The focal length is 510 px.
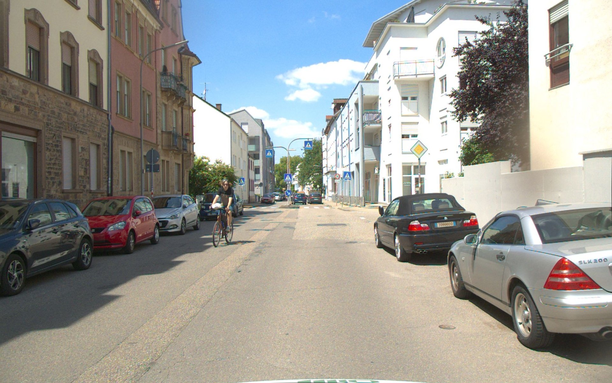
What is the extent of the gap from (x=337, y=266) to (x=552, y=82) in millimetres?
8942

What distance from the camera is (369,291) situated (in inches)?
307

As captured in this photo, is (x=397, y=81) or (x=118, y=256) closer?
(x=118, y=256)

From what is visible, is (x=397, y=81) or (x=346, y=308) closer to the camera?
(x=346, y=308)

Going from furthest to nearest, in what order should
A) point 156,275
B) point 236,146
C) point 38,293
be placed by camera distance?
point 236,146 → point 156,275 → point 38,293

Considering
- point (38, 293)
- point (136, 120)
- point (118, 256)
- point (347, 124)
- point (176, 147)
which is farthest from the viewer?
point (347, 124)

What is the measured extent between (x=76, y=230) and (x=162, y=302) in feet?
13.4

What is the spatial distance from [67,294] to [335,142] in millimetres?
65085

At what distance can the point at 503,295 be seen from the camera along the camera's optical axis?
584 centimetres

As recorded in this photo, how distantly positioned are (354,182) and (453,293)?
140 feet

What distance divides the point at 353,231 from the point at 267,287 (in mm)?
11308

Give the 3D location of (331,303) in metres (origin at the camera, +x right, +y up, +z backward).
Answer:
(0.27, -1.51, -7.08)

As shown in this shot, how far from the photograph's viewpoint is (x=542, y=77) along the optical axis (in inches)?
597

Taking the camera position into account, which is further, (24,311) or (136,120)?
(136,120)

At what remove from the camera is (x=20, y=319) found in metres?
6.39

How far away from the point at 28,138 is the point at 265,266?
10.5 meters

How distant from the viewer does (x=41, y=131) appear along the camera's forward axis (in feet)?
55.2

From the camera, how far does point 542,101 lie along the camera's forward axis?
1522 cm

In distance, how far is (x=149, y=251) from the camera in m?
14.0

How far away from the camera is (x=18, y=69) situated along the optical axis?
1538cm

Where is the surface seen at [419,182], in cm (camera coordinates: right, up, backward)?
(893, 49, -4239)

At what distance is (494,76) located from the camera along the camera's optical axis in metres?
18.5

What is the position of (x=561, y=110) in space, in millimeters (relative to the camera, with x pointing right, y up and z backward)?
(6973, 2074, -14335)
